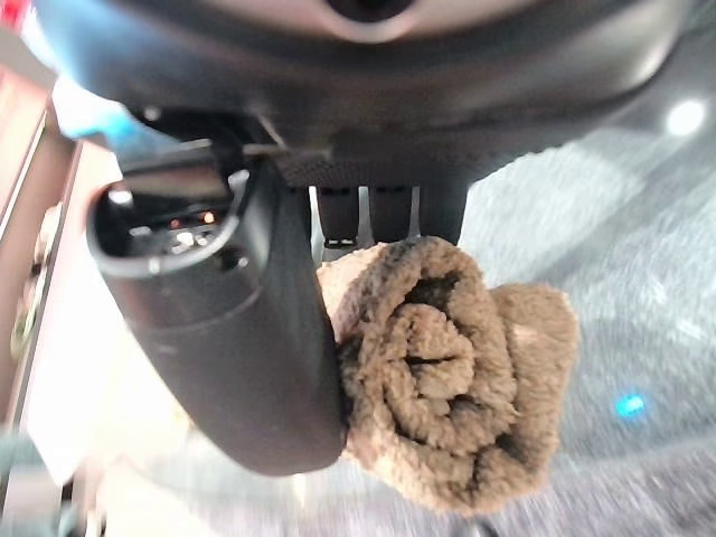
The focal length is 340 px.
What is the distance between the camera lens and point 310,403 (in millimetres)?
69

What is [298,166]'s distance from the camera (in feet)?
0.214

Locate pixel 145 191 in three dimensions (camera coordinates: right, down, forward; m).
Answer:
(-0.035, -0.014, 0.056)

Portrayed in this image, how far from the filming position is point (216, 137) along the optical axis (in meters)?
0.054

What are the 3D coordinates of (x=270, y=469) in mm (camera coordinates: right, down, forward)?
(-19, 43, 76)

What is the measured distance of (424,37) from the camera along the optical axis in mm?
43

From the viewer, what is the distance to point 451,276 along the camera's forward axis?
0.077 metres

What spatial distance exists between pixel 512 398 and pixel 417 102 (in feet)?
0.208

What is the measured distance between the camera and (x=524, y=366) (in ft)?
0.252

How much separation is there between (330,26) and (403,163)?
1.16 inches

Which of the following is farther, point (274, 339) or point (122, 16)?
point (274, 339)

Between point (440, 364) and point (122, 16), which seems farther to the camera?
point (440, 364)

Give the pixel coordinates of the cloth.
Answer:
[448,369]

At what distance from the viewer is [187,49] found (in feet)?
0.141

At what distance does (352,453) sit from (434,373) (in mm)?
25

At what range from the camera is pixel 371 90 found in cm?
4.9

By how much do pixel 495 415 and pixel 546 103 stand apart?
6.0cm
